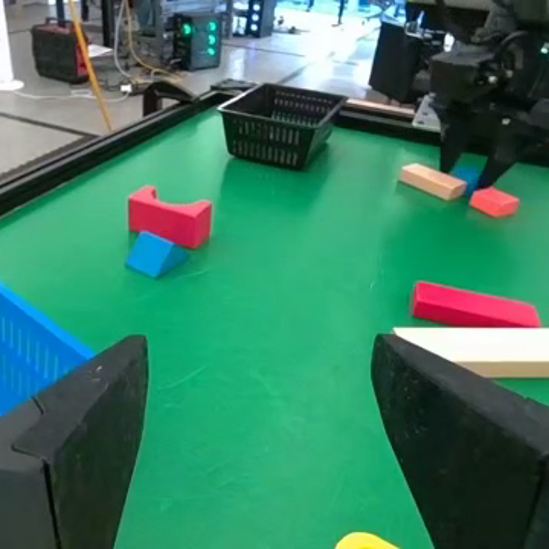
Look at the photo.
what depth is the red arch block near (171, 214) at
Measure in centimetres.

about 38cm

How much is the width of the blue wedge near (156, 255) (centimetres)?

about 3cm

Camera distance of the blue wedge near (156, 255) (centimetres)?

about 35cm

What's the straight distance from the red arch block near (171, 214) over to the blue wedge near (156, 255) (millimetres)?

about 41mm

